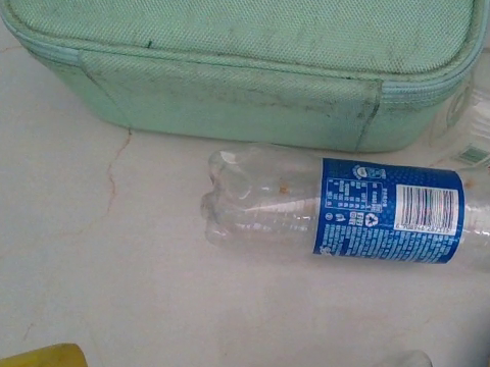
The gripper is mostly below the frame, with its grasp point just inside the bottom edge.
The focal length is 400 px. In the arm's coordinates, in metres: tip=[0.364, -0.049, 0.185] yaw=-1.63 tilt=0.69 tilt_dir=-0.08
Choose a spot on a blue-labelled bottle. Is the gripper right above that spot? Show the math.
Blue-labelled bottle: pixel (281, 199)
Going straight down, the gripper lands at: (284, 330)
Offset right in the picture ≈ -0.001 m
Offset up in the picture ≈ 0.071 m
Picture right, in the arm's axes = (cos(yaw), sin(yaw)) = (cos(-1.63), sin(-1.63)) = (-0.059, -0.998)
Picture up, in the arm's axes = (-sin(yaw), cos(yaw)) = (0.998, -0.059)
Move = offset right × picture right + offset up × picture up = -0.001 × (-0.059, -0.998) + 0.071 × (0.998, -0.059) = (0.071, -0.003) m
New position = tip + move = (0.364, -0.049) + (0.071, -0.003) = (0.435, -0.052) m
Distance to move = √(0.071² + (-0.003)²) = 0.071 m
Lined up (within 0.02 m)? 0.071 ≥ 0.02, so no
